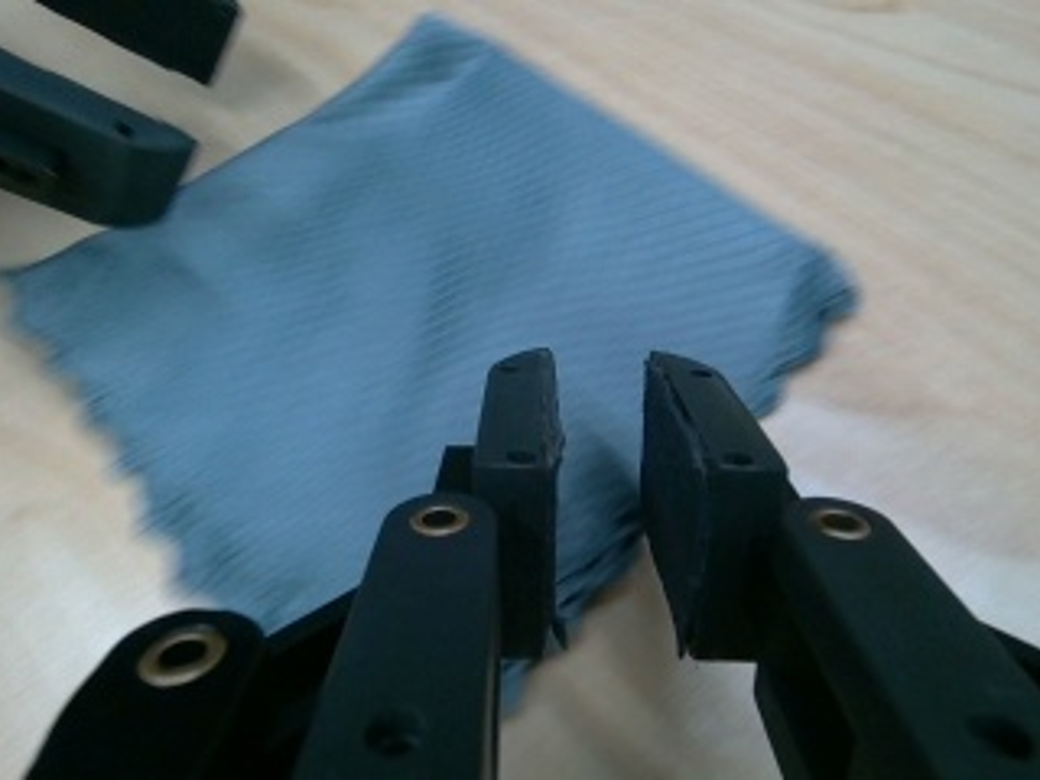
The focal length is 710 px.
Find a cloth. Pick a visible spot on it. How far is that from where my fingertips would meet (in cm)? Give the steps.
Where the fingertips would meet: pixel (596, 444), depth ~ 11.2 cm
Cloth: pixel (453, 225), depth ~ 15.0 cm
Ahead = object depth - fingertip depth = 15.0 - 11.2 = 3.8 cm
Right of the fingertips ~ -2.7 cm
Down from the fingertips ~ -4.4 cm
Distance = sqrt(ahead**2 + right**2 + down**2) = sqrt(3.8**2 + (-2.7)**2 + (-4.4)**2) = 6.4 cm
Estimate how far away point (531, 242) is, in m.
0.147
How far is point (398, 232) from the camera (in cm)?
14.9
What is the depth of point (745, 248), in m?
0.144
